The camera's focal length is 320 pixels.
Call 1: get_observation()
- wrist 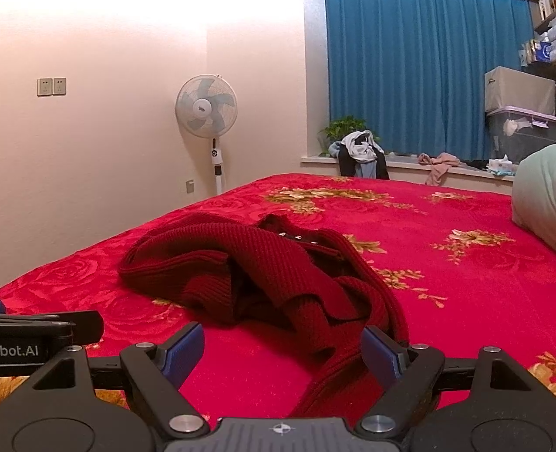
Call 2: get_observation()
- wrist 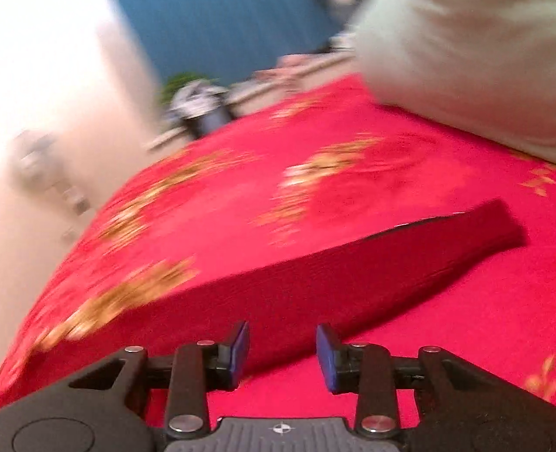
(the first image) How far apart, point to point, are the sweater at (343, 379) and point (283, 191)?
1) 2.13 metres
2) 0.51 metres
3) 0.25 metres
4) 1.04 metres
4)
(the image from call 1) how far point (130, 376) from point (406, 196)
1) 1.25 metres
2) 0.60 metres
1)
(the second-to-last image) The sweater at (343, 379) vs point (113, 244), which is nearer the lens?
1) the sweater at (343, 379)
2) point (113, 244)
1)
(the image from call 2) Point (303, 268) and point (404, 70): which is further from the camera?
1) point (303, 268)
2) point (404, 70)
2)
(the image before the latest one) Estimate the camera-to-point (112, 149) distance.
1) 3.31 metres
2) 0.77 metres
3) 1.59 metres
3)
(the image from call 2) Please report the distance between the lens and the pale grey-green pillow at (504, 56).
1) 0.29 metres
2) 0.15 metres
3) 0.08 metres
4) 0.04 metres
1)
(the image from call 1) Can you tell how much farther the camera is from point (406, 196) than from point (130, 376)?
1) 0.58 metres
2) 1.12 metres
2)
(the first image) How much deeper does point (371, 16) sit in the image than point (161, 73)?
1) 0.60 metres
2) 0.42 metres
2)
